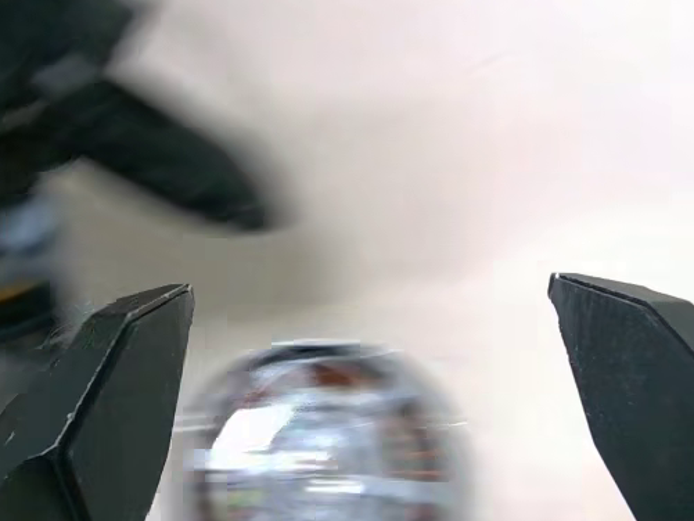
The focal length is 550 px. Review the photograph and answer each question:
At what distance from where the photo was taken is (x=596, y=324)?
0.302ft

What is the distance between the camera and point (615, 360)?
0.284ft

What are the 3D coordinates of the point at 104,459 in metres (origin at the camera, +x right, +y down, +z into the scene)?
(-0.029, 0.024, 0.064)

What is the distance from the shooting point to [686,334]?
7.5 centimetres

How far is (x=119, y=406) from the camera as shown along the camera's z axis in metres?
0.07

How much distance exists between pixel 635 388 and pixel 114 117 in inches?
5.15

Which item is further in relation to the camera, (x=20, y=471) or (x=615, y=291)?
(x=615, y=291)

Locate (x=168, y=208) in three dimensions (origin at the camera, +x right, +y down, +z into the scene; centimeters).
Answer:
(-5.2, -1.5, 15.6)

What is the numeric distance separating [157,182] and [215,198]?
0.02m

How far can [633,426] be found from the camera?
0.08 metres

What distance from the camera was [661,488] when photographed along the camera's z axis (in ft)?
0.25

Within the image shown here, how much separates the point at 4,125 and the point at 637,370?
0.15m

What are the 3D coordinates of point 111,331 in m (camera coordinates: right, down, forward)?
(-0.032, 0.010, 0.073)

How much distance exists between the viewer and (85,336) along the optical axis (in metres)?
0.07

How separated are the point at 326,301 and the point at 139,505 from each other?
141mm

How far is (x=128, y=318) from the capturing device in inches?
2.99

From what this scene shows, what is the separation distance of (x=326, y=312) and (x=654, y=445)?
0.14 meters

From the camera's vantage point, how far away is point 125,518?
0.227 feet
